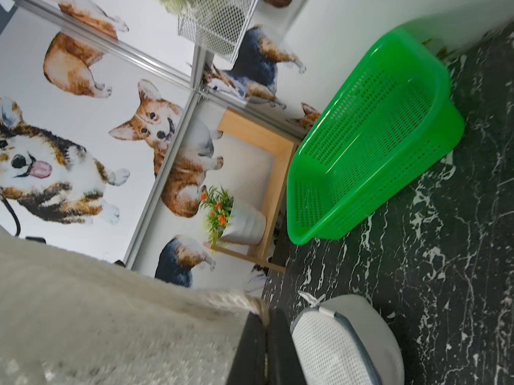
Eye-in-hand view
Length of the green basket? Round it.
15 inches

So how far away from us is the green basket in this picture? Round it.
20 inches

